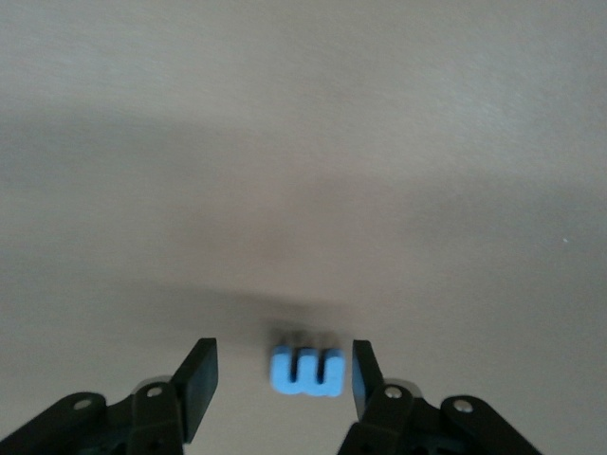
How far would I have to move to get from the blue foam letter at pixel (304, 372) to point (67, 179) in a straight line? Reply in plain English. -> The real-world distance between the blue foam letter at pixel (304, 372) and point (67, 179) is approximately 146 mm.
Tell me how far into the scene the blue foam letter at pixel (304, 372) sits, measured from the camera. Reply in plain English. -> From the lens, the blue foam letter at pixel (304, 372) is about 185 mm away.
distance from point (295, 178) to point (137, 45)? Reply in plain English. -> The distance separating point (295, 178) and point (137, 45) is roughly 87 mm.
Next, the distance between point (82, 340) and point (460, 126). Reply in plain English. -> The distance from point (82, 340) to point (460, 126) is 214 mm.
